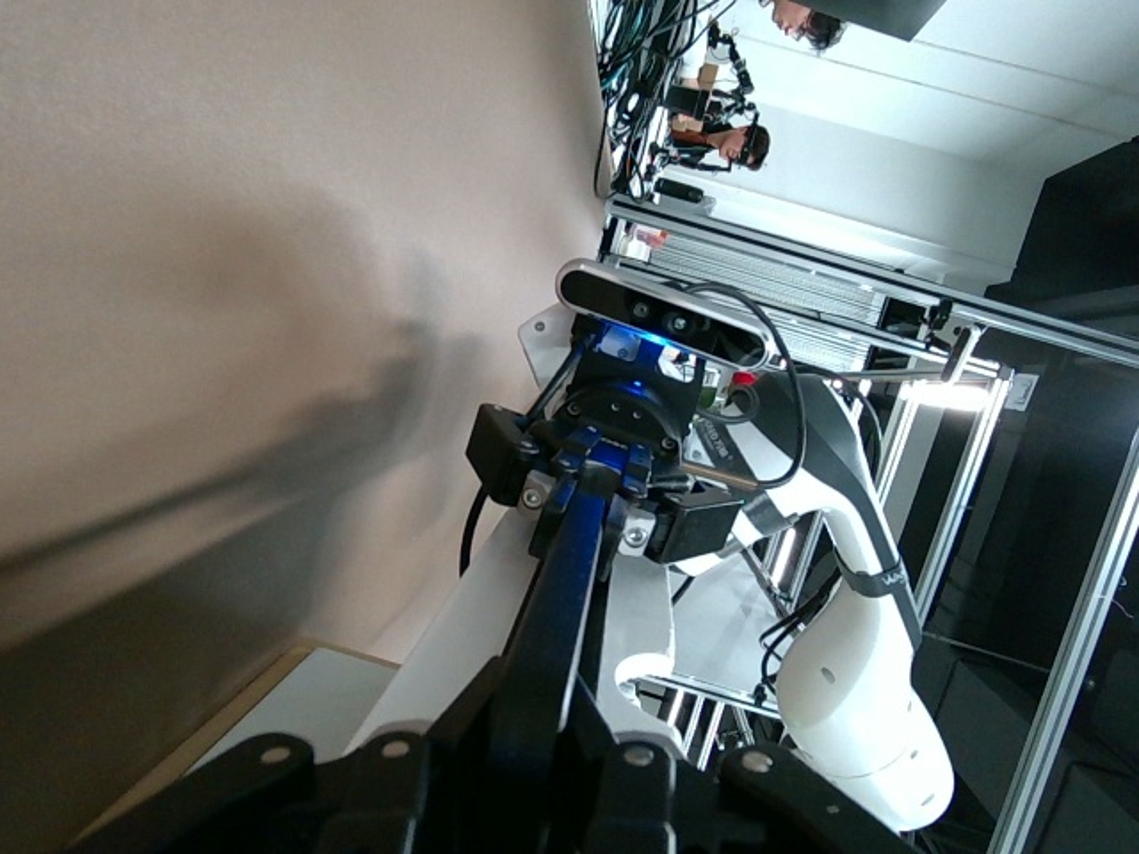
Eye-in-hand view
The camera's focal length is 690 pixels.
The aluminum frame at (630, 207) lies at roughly 55.9 in from the camera.
